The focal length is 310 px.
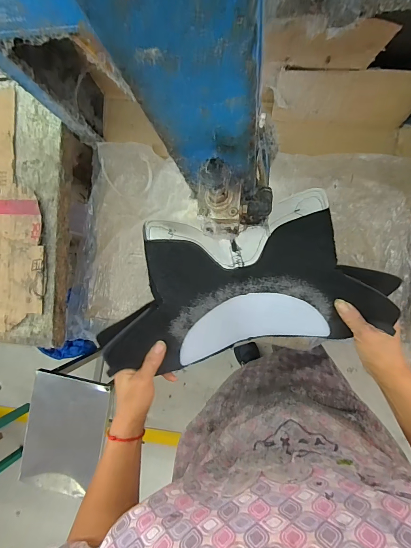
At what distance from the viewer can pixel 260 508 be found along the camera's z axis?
0.742 ft

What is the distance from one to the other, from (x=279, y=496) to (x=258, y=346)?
1001mm

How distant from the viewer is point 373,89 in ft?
1.69

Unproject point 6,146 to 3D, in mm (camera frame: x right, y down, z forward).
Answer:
(-389, -248, 605)

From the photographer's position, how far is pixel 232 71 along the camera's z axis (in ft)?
0.42

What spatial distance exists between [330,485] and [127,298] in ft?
1.72

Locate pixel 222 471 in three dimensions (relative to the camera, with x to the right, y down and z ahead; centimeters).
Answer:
(1.7, 20.4, 30.8)

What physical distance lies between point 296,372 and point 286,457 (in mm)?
368

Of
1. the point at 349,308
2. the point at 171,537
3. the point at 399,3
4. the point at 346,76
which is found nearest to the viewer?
the point at 171,537

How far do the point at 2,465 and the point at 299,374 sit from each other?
4.386 feet

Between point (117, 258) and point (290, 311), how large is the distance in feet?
1.30

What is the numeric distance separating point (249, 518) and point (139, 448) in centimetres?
21.3

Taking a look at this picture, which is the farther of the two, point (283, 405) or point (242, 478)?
point (283, 405)

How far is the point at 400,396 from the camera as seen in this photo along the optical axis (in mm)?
355

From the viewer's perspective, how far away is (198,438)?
0.53m

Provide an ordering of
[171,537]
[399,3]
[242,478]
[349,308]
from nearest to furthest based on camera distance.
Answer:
[171,537] → [242,478] → [399,3] → [349,308]

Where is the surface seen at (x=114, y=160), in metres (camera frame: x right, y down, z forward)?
(-0.189, -0.235, 0.643)

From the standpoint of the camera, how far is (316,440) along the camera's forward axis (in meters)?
0.33

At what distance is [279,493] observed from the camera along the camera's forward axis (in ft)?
0.78

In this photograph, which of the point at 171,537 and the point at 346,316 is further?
the point at 346,316

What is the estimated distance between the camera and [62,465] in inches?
32.76

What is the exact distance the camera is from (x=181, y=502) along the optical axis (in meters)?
0.26
